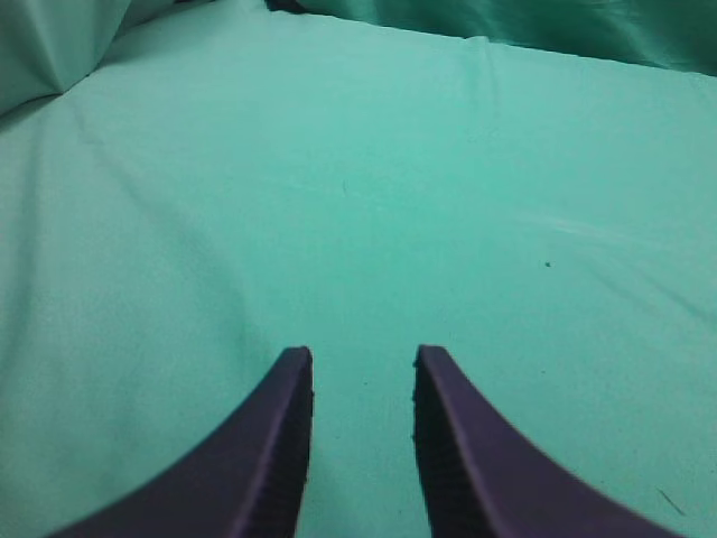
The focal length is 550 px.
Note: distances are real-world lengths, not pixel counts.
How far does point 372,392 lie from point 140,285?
0.473 ft

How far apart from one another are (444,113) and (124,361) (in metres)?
0.334

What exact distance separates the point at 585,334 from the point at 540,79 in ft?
1.084

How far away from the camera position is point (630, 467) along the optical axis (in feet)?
0.808

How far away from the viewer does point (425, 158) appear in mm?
428

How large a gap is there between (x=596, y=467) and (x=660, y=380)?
0.234 ft

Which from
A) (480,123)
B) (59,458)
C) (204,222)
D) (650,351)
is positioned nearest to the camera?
(59,458)

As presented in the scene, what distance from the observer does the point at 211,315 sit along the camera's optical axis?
29.5 centimetres

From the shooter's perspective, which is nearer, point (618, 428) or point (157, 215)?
point (618, 428)

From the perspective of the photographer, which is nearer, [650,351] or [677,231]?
[650,351]

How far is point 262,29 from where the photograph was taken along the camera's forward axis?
22.82 inches

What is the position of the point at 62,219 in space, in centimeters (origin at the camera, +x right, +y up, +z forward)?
(-18.4, 2.0, 34.6)

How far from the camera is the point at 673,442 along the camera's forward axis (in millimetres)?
258

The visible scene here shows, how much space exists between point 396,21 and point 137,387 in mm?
551

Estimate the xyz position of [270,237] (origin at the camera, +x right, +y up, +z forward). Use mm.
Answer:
(-56, 9, 347)

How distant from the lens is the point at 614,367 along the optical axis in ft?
0.952

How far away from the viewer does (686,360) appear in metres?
0.298

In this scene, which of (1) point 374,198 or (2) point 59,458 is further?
(1) point 374,198

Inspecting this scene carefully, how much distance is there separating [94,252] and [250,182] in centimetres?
11.3

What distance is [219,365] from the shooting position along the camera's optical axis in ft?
0.894

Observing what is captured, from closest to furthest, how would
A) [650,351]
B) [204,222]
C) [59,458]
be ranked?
[59,458], [650,351], [204,222]

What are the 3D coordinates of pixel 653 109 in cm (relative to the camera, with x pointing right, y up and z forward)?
(27.7, 13.3, 52.3)

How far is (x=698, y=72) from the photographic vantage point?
60.0cm
